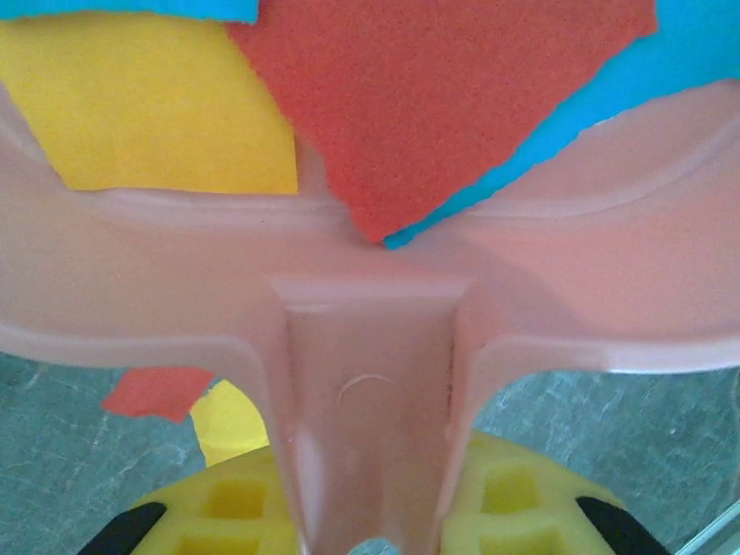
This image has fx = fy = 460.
**Question:** So how far away from us is the pink dustpan seen at <370, 312> in this picture in m? Roughly is fine.
**Answer:** 0.06 m.

**Question:** Give me the range from the camera to pixel <182, 132>. Report lengths in m. Roughly is fine.
**Answer:** Maybe 0.07 m.

**Question:** What's the z-distance of pixel <449, 275> from the camera in m? Roughly is fine.
**Answer:** I'd estimate 0.06 m.

**Question:** dist pixel <449, 275> to pixel <301, 256> in m? Roughly is fine.
**Answer:** My estimate is 0.02 m.

**Question:** Estimate depth: pixel <397, 322>. Report lengths in m. Roughly is fine.
**Answer:** About 0.06 m from the camera.

**Question:** How big is the depth gap between pixel <596, 478> and pixel <301, 256> in m? Roughly is fine.
**Answer:** Pixel <596, 478> sits 0.26 m further back.

